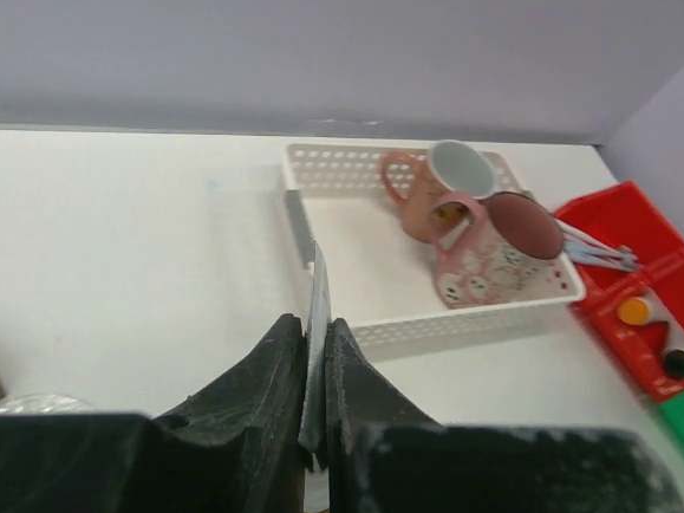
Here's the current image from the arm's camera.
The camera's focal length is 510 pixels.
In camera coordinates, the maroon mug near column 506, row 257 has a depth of 48.2 cm.
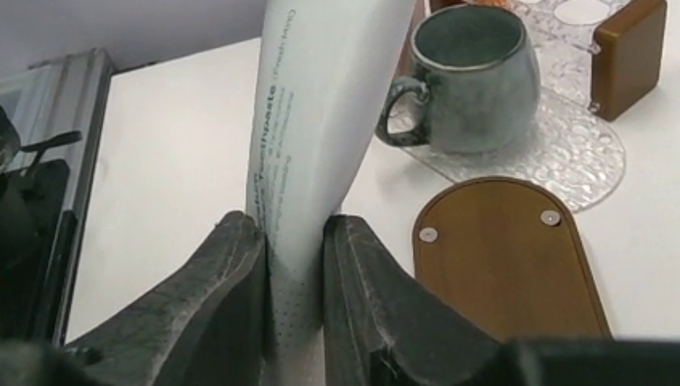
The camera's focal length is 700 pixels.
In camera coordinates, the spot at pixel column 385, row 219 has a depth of 50.3 cm.
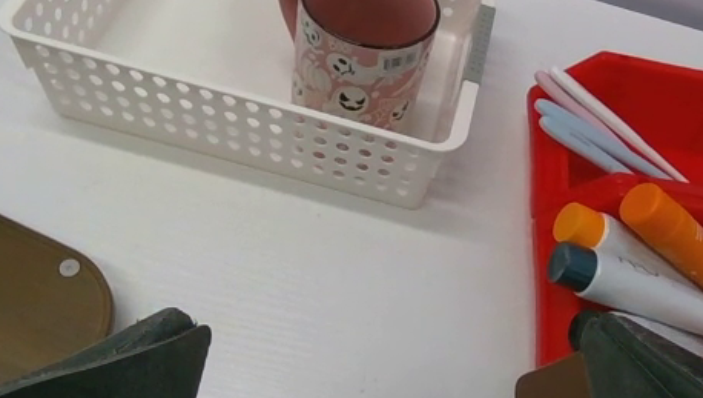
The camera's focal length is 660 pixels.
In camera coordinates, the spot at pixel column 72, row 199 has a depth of 45.1 cm.
